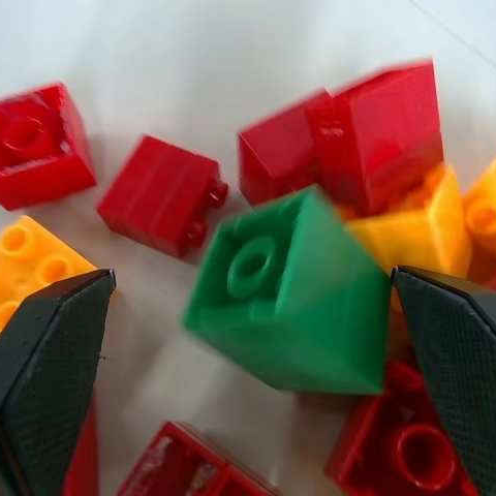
Confirm or deny: the green block is wider than 3 inches. Answer yes or no.
=> no
I'd like the distance from the camera to the green block.
=> 3.1 inches or so.
